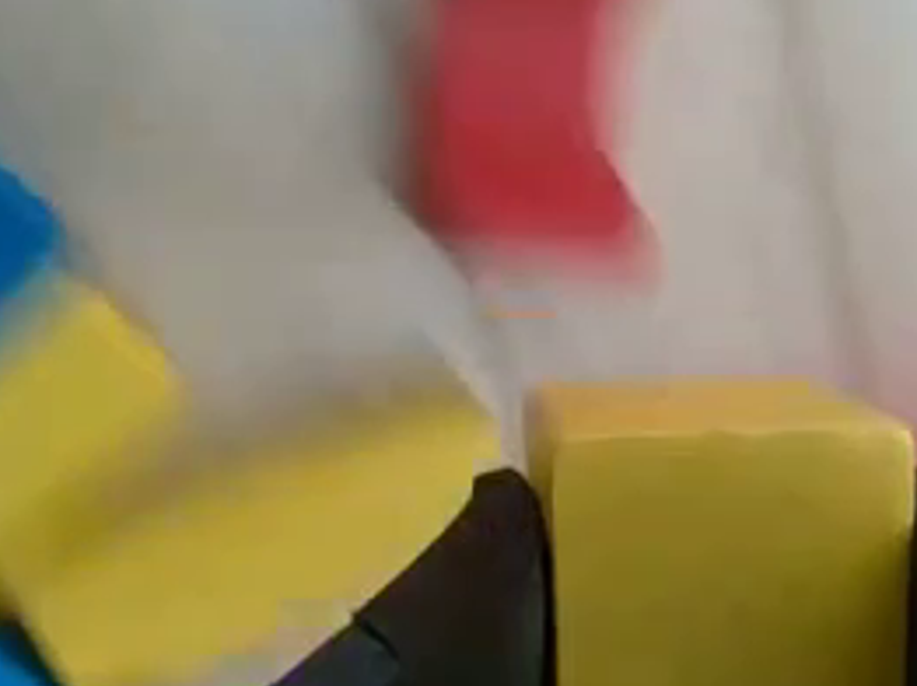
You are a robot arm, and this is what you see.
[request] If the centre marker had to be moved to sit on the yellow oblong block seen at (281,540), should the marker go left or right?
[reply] left
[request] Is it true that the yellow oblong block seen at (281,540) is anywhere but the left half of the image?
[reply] no
